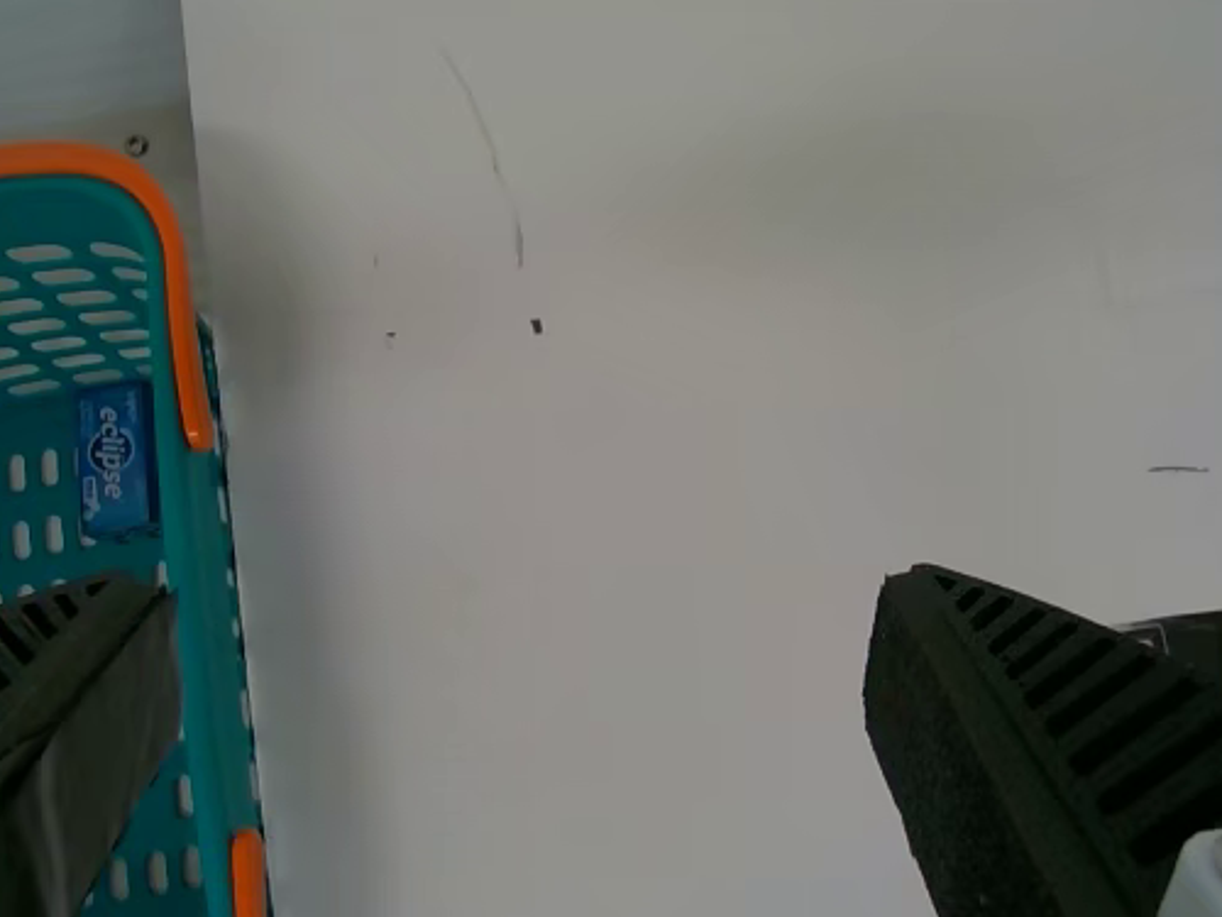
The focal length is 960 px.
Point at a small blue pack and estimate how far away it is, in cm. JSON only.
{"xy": [116, 458], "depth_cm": 48.9}
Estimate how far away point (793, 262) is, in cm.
38.3
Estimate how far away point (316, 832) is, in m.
0.347
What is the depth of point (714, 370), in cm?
37.6
